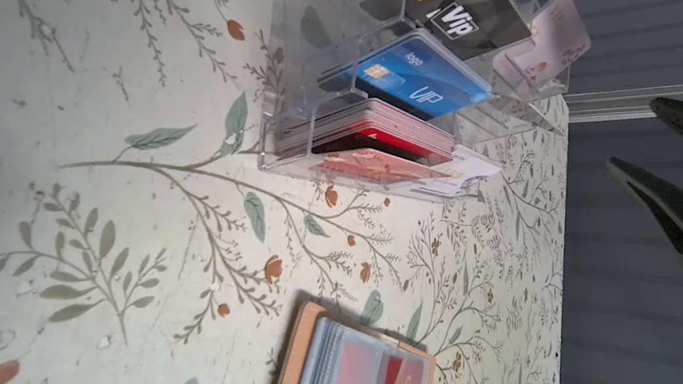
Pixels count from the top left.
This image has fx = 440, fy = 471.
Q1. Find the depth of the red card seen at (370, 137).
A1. 197 mm

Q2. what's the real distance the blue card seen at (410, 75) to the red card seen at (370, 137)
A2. 36 mm

